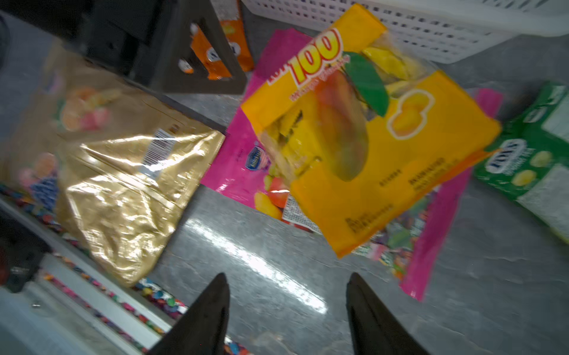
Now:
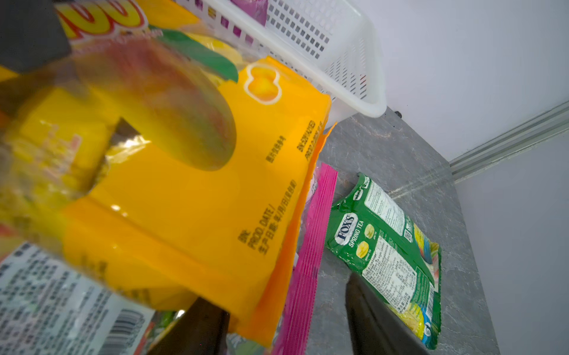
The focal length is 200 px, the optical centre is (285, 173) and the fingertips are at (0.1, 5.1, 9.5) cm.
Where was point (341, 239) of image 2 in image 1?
[494, 167]
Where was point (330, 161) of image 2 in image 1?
[495, 75]
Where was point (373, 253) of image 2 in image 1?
[539, 182]
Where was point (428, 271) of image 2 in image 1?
out of view
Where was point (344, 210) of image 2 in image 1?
[506, 136]
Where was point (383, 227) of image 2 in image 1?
[566, 152]
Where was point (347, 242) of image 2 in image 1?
[502, 171]
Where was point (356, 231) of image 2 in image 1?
[518, 159]
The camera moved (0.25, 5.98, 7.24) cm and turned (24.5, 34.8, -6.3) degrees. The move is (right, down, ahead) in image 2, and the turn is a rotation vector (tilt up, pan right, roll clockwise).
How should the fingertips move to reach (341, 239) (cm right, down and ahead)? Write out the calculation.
Match in image 1: (494, 167)
Lens distortion: small, but non-square pixels can throw off triangulation
Depth by eye ≈ 21.4 cm
Right of the camera ≈ 6.0 cm
Down from the camera ≈ 6.6 cm
From the fingertips = (right, down, depth) − fingertips = (6.0, 6.6, 21.4) − (0.1, 5.1, 9.5) = (5.9, 1.5, 11.9) cm
Would closing now pinch that exact spot? no
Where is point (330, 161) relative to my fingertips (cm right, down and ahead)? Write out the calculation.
Match in image 1: (495, 75)
Lens distortion: small, but non-square pixels can throw off triangulation
Depth by eye ≈ 28.8 cm
Right of the camera ≈ 6.6 cm
Down from the camera ≈ -1.6 cm
From the fingertips = (right, down, depth) − fingertips = (6.6, -1.6, 28.8) − (0.1, 5.1, 9.5) = (6.5, -6.7, 19.3) cm
Would closing now pinch that exact spot? no
